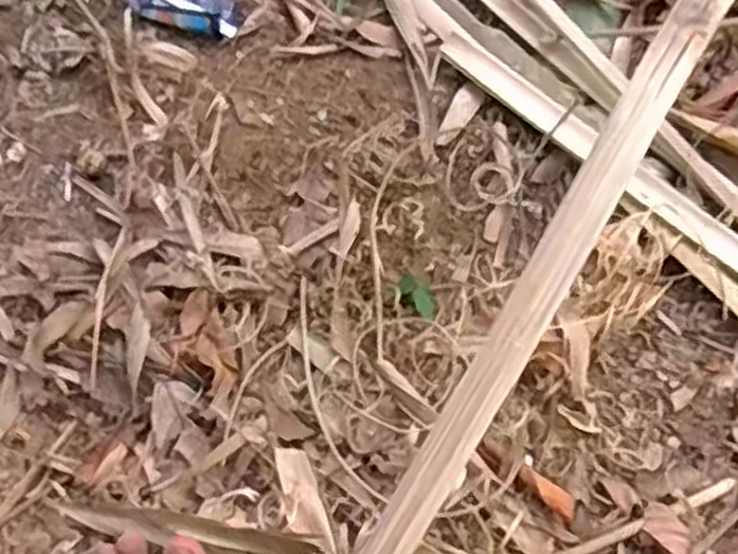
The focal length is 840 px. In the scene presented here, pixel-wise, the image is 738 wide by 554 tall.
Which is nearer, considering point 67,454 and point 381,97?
point 67,454

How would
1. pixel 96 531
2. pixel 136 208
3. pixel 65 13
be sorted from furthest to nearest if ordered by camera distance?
pixel 65 13 → pixel 136 208 → pixel 96 531

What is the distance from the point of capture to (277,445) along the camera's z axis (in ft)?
2.07

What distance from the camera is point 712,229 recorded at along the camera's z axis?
706 mm

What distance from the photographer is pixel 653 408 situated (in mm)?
667

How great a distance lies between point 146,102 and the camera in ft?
2.34

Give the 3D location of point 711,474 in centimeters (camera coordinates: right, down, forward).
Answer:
(26.6, 15.3, 63.9)

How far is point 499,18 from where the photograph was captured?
795 millimetres

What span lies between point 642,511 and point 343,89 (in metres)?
0.43

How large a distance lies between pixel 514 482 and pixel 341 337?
0.18m

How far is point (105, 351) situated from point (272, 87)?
0.27m

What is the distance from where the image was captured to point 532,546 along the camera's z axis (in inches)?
23.88

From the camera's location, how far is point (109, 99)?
71.8 centimetres

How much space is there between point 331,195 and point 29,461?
1.045ft

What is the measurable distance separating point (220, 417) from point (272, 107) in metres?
0.27

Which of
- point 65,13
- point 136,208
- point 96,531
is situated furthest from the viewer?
point 65,13

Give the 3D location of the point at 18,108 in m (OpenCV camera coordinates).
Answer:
(-0.294, -0.139, 0.721)

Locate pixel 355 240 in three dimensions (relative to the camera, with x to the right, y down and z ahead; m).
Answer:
(-0.011, -0.028, 0.683)

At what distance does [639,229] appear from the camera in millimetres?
674

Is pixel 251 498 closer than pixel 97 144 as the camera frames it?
Yes

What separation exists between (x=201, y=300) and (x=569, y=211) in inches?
16.54

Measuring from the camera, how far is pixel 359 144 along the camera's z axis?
0.73m
